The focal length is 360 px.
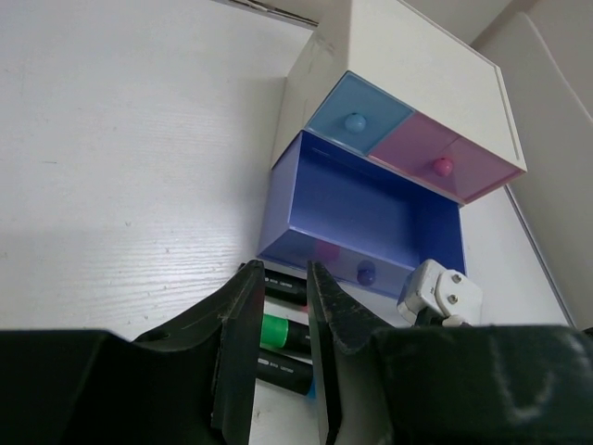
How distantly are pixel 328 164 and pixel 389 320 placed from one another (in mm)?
206

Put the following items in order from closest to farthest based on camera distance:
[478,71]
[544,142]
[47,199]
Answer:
[47,199]
[478,71]
[544,142]

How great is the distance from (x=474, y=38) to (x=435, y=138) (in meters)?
0.565

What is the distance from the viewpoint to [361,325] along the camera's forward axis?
0.080 metres

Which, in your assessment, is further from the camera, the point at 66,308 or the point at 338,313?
the point at 66,308

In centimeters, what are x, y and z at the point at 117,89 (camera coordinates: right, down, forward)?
(-18.8, -14.3, 37.1)

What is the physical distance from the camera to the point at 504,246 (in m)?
0.598

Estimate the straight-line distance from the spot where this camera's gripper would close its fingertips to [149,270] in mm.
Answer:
207

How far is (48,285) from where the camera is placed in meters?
0.274

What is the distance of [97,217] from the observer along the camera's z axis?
0.312m

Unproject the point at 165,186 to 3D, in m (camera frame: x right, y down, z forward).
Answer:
(-0.130, -0.040, 0.353)

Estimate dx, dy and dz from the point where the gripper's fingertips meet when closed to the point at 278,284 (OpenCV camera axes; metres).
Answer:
(-0.014, 0.039, 0.204)

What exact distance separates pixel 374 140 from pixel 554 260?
1.734ft

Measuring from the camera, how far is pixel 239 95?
1.475 ft

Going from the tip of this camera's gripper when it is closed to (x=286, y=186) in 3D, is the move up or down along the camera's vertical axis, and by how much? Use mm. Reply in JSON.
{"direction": "up", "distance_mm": 56}

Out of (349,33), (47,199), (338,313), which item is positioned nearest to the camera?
(338,313)

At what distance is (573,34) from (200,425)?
0.851 m

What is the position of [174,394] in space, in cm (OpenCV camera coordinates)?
(-1.9, 2.5, 5.4)

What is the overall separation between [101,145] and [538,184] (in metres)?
0.740

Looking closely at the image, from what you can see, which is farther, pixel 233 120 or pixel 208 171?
pixel 233 120

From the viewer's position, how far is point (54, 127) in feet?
1.066

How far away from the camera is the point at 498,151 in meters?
0.367

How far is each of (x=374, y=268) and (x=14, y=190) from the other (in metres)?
0.324

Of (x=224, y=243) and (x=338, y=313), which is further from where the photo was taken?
(x=224, y=243)

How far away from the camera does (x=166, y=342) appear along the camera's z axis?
68 millimetres

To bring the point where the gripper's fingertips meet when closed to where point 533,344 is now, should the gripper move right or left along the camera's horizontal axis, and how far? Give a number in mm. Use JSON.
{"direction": "right", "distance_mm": 27}

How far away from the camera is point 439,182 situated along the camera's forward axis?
41.1 centimetres
